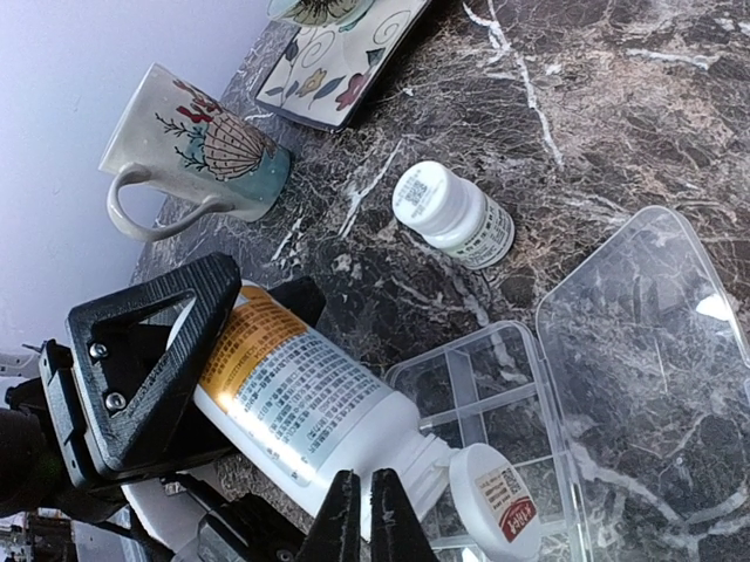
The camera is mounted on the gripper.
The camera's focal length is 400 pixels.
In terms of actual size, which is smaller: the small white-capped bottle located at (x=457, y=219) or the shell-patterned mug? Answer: small white-capped bottle
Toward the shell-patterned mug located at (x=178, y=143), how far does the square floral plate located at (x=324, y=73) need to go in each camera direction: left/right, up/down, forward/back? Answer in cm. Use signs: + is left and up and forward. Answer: (+9.3, -8.6, -7.0)
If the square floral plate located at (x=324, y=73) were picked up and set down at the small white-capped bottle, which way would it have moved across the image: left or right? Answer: right
